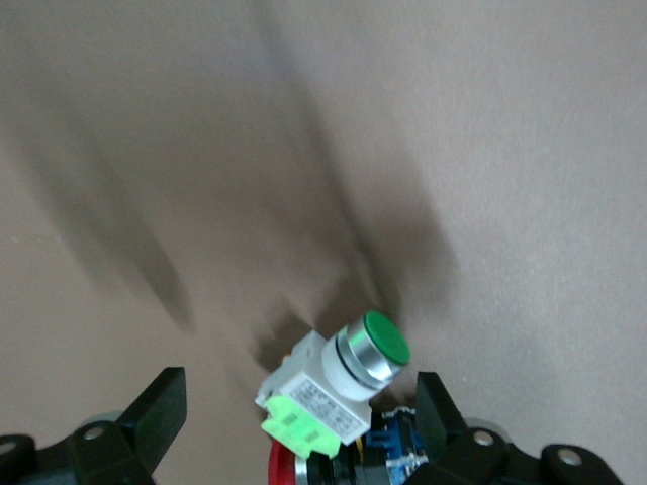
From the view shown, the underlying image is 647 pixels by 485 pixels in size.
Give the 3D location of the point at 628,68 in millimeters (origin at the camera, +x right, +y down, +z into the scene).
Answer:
(94, -55, 121)

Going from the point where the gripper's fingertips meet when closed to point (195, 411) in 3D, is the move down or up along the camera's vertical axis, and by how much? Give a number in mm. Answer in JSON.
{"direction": "down", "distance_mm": 21}

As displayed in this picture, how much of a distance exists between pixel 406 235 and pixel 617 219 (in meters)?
0.073

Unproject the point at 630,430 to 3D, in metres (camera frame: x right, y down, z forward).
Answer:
(0.133, 0.081, 0.170)

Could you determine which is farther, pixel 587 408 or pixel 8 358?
pixel 8 358

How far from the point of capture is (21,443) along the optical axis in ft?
0.323

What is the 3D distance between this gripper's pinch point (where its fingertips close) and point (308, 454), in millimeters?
25

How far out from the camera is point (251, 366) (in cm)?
18.1

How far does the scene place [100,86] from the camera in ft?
0.471

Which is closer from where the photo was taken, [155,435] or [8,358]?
[155,435]

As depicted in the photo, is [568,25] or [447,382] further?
[447,382]

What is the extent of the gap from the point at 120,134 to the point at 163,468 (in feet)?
0.582

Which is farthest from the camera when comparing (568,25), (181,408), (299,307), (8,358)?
(8,358)

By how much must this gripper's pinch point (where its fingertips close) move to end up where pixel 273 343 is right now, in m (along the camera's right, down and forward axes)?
(-0.013, -0.019, 0.011)

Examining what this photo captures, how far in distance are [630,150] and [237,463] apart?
0.727 feet

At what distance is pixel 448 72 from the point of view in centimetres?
12.8

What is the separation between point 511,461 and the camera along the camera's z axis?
10.0 cm

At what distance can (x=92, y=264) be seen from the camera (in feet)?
0.562

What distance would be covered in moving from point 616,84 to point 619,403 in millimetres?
130

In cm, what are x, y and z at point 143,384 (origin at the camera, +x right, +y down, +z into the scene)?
(-9.1, 6.8, 19.3)

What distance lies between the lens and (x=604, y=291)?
0.147 meters

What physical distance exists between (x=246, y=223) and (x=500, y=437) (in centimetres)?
11.2

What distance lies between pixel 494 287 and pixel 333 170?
7.7 cm

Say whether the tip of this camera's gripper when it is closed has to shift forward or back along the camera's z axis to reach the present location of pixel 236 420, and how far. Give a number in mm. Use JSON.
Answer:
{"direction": "forward", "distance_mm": 30}

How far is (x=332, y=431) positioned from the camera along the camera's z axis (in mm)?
154

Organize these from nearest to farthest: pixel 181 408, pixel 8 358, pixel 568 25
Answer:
pixel 568 25 → pixel 181 408 → pixel 8 358

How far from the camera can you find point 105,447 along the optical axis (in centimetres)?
9.8
